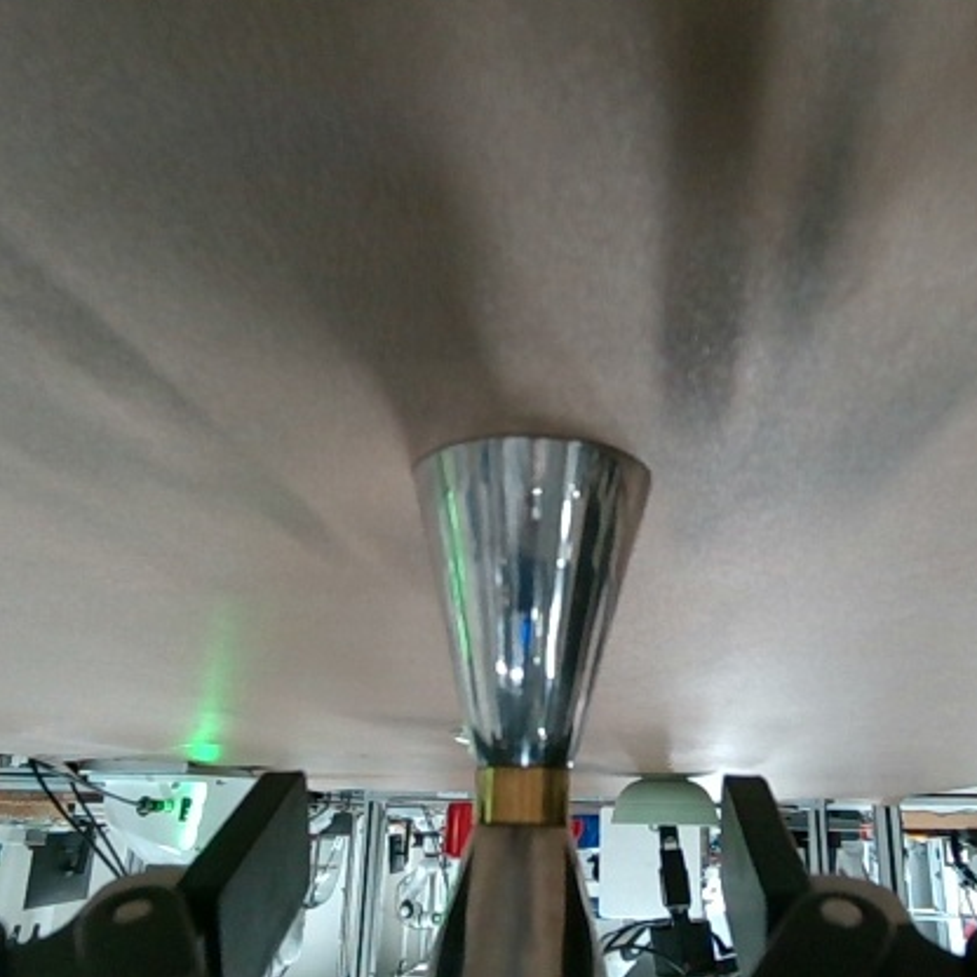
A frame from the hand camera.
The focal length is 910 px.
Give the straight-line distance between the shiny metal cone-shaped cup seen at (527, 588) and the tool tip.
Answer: 0.055 m.
